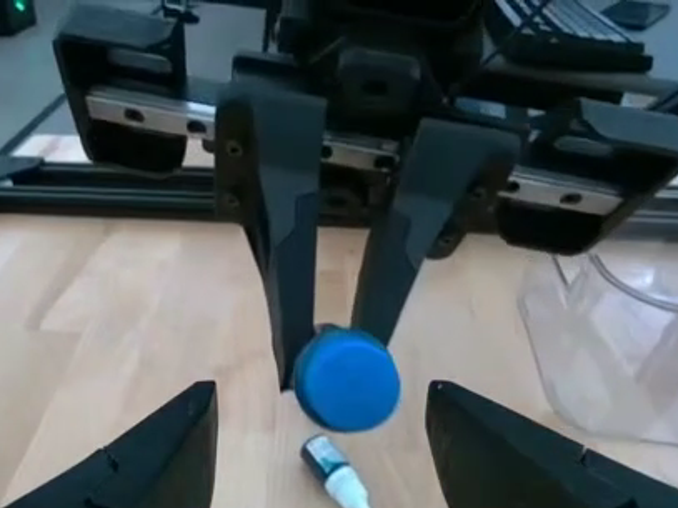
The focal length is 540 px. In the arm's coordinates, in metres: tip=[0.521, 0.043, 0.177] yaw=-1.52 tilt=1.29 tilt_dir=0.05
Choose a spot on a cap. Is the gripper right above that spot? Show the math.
Cap: at (345, 375)
Going straight down, the gripper lands at: (321, 399)
Error right in the image ≈ 0.004 m
Error up in the image ≈ -0.006 m (measured parallel to the ground, though from here the point appears above the landing spot)
Image right, in the arm's axes = (cos(yaw), sin(yaw)) = (cos(-1.52), sin(-1.52)) = (0.051, -0.999)
Image up, in the arm's axes = (-sin(yaw), cos(yaw)) = (0.999, 0.051)
Move = error right * image right + error up * image up = 0.004 * (0.051, -0.999) + (-0.006) * (0.999, 0.051) = (-0.006, -0.004) m
Goal = tip + move = (0.521, 0.043) + (-0.006, -0.004) = (0.515, 0.039) m
Length of the move = sqrt((-0.006)^2 + (-0.004)^2) = 0.007 m
Lined up (within 0.02 m)? 0.007 < 0.02, so yes
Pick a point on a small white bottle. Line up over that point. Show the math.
Small white bottle: at (327, 463)
Going straight down, the gripper lands at: (321, 399)
Error right in the image ≈ 0.019 m
Error up in the image ≈ 0.102 m (measured parallel to the ground, though from here the point appears below the landing spot)
Image right, in the arm's axes = (cos(yaw), sin(yaw)) = (cos(-1.52), sin(-1.52)) = (0.051, -0.999)
Image up, in the arm's axes = (-sin(yaw), cos(yaw)) = (0.999, 0.051)
Move = error right * image right + error up * image up = 0.019 * (0.051, -0.999) + 0.102 * (0.999, 0.051) = (0.103, -0.014) m
Goal = tip + move = (0.521, 0.043) + (0.103, -0.014) = (0.624, 0.029) m
Length of the move = sqrt(0.103^2 + (-0.014)^2) = 0.104 m
Already lined up (within 0.02 m)? 0.104 >= 0.02, so no
